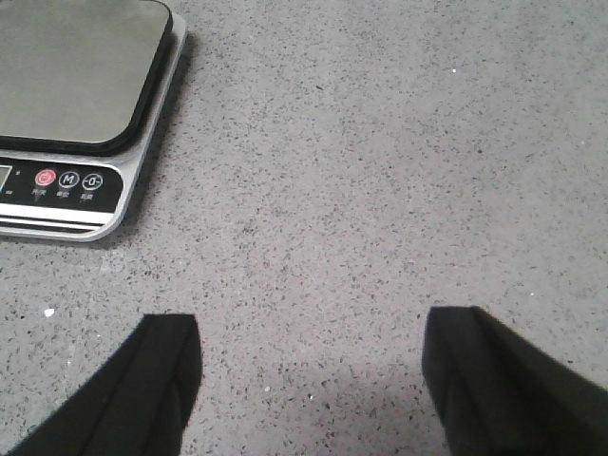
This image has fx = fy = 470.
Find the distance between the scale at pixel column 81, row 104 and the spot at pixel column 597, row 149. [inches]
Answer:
13.8 inches.
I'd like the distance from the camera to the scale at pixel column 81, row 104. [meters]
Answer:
0.300 meters.
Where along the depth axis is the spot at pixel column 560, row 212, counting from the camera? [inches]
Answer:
11.9 inches.
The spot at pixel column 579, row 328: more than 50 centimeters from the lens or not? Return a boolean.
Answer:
False
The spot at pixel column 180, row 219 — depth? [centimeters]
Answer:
29.7 centimeters.
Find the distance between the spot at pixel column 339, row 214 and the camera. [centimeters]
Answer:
30.1 centimeters.
